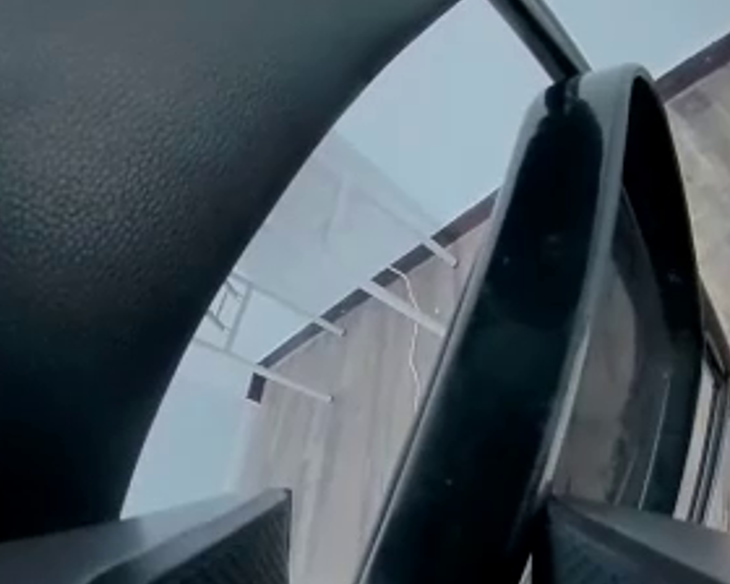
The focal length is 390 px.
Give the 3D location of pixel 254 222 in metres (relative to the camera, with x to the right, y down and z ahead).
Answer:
(-0.036, -0.022, 0.125)

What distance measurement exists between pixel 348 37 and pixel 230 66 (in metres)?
0.04

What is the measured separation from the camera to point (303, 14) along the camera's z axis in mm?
116

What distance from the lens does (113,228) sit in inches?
3.94

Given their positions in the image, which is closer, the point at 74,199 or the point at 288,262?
the point at 74,199

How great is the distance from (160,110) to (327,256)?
927 millimetres

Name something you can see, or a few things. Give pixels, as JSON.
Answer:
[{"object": "big dark curved chair panel", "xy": [29, 168]}]

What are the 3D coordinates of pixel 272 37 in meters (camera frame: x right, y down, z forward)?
(-0.031, -0.080, 0.113)

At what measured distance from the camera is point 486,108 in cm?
111.2

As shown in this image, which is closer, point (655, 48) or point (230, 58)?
point (230, 58)

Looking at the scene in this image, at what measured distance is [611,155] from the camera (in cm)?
10.1

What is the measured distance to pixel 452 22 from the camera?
0.94 m

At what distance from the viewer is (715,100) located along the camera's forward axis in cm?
78.5

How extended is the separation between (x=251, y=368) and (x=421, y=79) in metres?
1.27

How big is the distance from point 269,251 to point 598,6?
1.48 m

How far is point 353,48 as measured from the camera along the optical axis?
0.13 meters

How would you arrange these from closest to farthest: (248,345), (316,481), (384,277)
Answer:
(316,481) < (384,277) < (248,345)

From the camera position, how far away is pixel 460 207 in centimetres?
141.1
